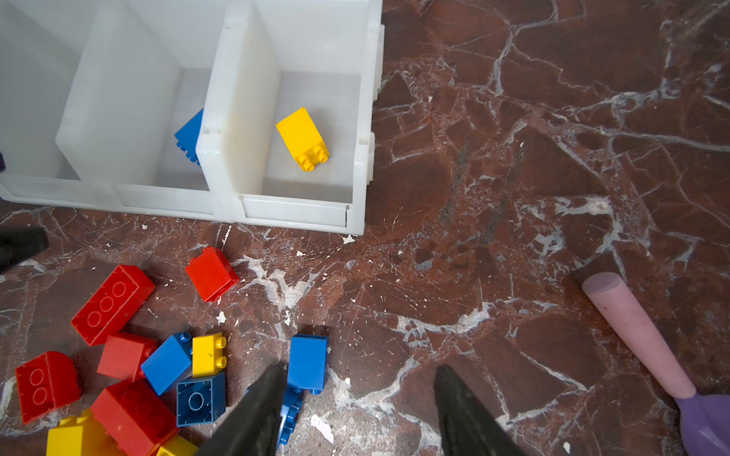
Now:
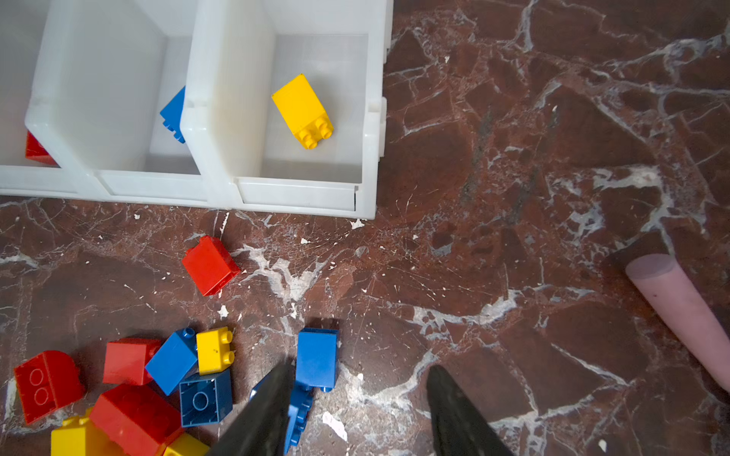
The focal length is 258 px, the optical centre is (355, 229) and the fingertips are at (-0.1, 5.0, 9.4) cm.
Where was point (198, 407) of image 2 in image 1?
[193, 408]
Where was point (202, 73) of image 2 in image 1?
[217, 105]
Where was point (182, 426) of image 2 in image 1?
[177, 425]
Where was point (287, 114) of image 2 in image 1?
[289, 141]
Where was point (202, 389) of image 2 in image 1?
[198, 390]
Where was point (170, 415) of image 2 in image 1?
[165, 415]
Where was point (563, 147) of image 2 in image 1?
[529, 178]
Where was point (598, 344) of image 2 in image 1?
[561, 353]
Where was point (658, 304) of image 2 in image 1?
[609, 316]
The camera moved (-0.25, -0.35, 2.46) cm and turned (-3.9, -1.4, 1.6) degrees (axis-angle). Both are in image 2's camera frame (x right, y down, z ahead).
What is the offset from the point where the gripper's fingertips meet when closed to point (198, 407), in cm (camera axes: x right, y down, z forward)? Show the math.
In image 1: (193, 408)
Lens distortion: small
Without the rotation = (193, 408) rotated by (3.9, 1.4, -1.6) degrees = (213, 385)
Disparity in y = 385 - 407 = -22 px
Pixels from centre = 385 - 229 = 156 px
Depth = (focal length * move down - pixels from centre * move ahead) / disparity = (258 * (-0.35) - 156 * 2.46) / (-22) = (-90.3 - 383.76) / (-22) = -474.06 / (-22) = 21.5 cm
Right of the camera ~ -13.1 cm
Down from the camera ~ 14.0 cm
Offset = (right, down, depth) - fingertips = (-13.1, 14.0, 21.5) - (-0.1, 5.0, 9.4) = (-13.0, 9.0, 12.1) cm
Between the fingers? no
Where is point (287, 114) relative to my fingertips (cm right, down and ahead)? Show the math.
In image 1: (289, 141)
Lens distortion: small
Without the rotation = (289, 141) rotated by (3.9, 1.4, -1.6) degrees = (291, 123)
Disparity in y = 123 - 114 = 9 px, too small to triangulate
Estimated depth ~ 21.1 cm
Right of the camera ~ -5.6 cm
Down from the camera ~ -8.8 cm
Offset = (right, down, depth) - fingertips = (-5.6, -8.8, 21.1) - (-0.1, 5.0, 9.4) = (-5.5, -13.8, 11.7) cm
Between the fingers? no
